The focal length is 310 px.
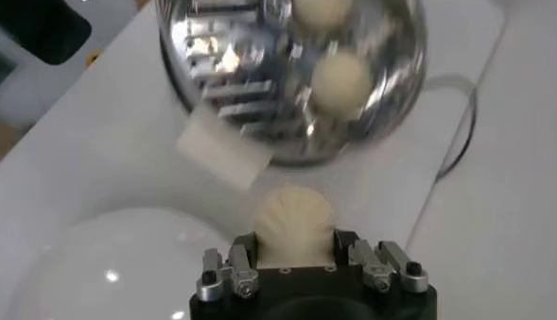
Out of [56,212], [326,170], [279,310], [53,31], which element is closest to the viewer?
[279,310]

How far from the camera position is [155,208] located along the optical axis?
0.44 meters

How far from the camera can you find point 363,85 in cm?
38.3

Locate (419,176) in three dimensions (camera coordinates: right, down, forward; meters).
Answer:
(0.276, 0.032, 0.606)

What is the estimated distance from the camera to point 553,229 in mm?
695

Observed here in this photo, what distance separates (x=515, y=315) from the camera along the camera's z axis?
63.0cm

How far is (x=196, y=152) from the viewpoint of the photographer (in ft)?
0.97

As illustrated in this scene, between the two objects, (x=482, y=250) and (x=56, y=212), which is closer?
(x=56, y=212)

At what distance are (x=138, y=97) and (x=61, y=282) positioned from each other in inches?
10.60

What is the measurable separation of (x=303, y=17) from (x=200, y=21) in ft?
0.43

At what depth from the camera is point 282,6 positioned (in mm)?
396

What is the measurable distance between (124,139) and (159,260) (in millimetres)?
180

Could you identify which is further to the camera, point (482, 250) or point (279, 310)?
point (482, 250)

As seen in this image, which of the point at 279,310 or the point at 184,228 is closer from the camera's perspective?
the point at 279,310

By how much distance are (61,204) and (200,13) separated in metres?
0.31

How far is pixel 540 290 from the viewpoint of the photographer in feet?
2.17

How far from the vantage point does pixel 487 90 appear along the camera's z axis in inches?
26.31

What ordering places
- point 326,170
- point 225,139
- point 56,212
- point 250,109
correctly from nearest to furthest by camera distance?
point 225,139 < point 250,109 < point 56,212 < point 326,170

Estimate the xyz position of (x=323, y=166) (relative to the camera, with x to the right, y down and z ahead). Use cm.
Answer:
(8.0, 1.2, 54.8)

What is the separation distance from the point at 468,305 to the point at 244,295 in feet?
2.10

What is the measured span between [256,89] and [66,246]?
31.8 cm

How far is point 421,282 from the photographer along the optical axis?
14.2 centimetres

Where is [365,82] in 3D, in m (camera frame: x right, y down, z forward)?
(0.107, -0.095, 0.385)
